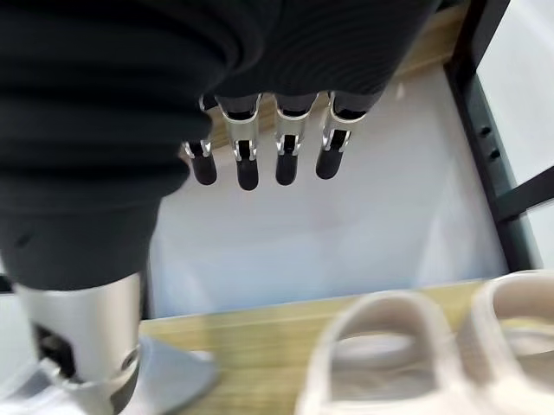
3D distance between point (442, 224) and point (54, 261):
50.3 centimetres
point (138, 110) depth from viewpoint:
5.0 centimetres
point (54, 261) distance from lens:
6.1 centimetres
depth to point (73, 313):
6.9 centimetres
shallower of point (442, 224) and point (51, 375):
Point (51, 375)
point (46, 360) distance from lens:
7.4 centimetres
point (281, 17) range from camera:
5.5 centimetres
